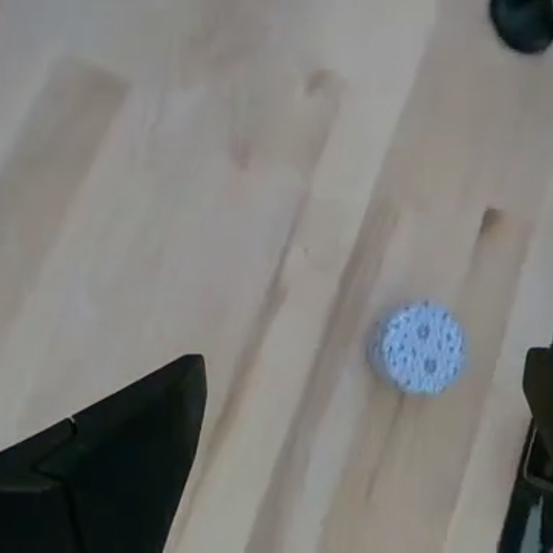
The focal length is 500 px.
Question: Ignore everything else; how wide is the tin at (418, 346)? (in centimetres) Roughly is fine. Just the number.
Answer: 7

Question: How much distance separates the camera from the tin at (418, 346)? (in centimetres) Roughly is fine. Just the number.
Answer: 33

